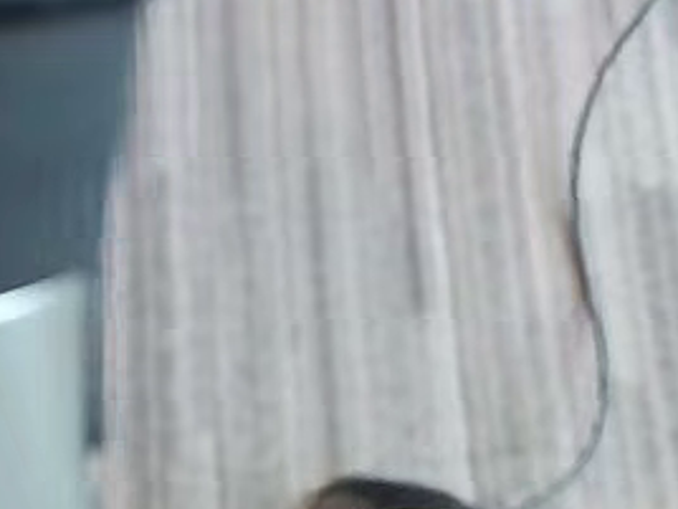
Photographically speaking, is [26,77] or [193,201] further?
[193,201]

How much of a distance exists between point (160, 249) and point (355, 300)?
162 mm

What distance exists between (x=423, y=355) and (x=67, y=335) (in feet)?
1.738

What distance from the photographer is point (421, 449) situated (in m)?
0.582

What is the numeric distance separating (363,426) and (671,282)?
0.797ft

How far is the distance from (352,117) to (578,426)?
0.276m

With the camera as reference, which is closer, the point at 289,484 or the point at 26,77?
the point at 26,77

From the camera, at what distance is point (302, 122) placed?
61.3cm

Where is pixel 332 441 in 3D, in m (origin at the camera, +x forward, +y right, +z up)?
(0.588, -0.007, -0.135)

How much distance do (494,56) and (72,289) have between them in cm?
58.1

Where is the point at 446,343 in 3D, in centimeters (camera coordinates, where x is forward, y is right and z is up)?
(58.8, 7.7, -6.3)

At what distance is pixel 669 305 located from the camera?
577mm

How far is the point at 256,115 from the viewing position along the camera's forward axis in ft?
2.023

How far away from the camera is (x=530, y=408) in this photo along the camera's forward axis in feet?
1.898

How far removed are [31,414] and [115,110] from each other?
0.148 ft

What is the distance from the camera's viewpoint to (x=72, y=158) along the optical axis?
5.9 cm

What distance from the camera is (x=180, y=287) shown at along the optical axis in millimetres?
609

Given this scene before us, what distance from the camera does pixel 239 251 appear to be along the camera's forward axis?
60.8 centimetres

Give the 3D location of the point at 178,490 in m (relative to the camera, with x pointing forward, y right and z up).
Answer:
(0.594, -0.123, -0.175)

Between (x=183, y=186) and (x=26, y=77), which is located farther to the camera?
(x=183, y=186)

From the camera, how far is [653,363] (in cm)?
57.5
